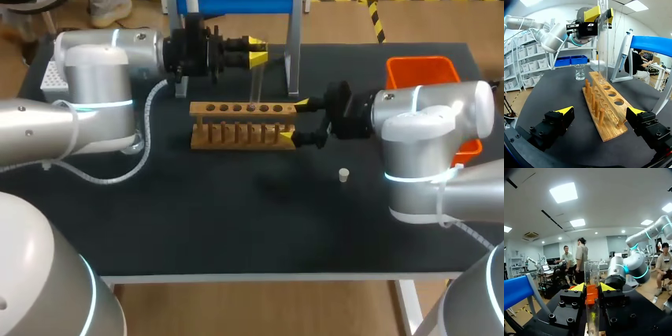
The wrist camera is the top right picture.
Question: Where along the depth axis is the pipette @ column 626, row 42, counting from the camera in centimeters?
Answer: 26.2 cm

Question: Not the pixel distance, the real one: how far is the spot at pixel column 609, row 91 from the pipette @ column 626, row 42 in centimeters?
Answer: 25.2 cm

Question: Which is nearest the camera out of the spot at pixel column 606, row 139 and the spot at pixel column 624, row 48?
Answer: the spot at pixel column 606, row 139

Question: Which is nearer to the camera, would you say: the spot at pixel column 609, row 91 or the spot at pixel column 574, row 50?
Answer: the spot at pixel column 609, row 91

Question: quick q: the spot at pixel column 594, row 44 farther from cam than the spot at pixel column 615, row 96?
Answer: yes

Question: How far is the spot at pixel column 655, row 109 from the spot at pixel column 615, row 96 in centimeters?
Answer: 15.9 cm

